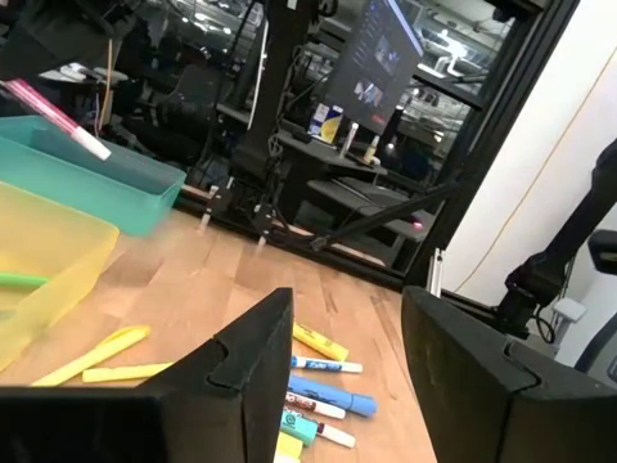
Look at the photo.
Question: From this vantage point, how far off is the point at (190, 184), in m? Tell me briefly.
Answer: The camera is 0.81 meters from the point at (190, 184).

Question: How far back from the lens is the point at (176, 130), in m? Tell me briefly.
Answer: Approximately 2.88 meters.

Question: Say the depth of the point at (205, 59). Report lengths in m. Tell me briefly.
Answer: The depth is 2.81 meters.

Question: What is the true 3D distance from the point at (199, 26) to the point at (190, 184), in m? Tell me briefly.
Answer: Best guess: 2.39 meters.

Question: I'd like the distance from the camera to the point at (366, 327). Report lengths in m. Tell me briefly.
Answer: Depth: 0.60 meters.

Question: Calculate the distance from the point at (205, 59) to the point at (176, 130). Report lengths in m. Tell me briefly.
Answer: Estimated: 0.51 meters.

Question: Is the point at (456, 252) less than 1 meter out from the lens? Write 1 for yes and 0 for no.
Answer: 1

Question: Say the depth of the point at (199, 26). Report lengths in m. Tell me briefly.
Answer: Close to 2.77 meters.

